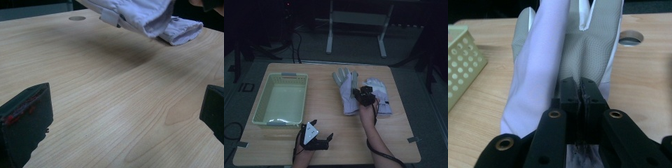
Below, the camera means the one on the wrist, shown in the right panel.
**Tell me how far into the scene the spot at pixel <485, 28> sits, measured from the camera. (Unit: m) Just the number.**
0.438

**For this image, is the spot at pixel <542, 22> less than 0.043 m away from the camera?**
No.

**Compute the depth of the spot at pixel <510, 130> in camera coordinates. (Unit: m) Just the number.**
0.118

**From the viewpoint of this shot, is the spot at pixel <474, 103> under 0.1 m away?**
No.

**What depth would a depth sensor at the camera report for the spot at pixel <518, 117> in m? Just the number.**
0.118

**distance camera the spot at pixel <493, 119>
(Unit: m) Just the number.**
0.241

**how far away is the spot at pixel <457, 127> from the camera in this shot
(Unit: m) Just the number.**
0.247

**dist the spot at pixel <542, 22> to the spot at pixel <518, 117> in m? Just the number.**
0.073

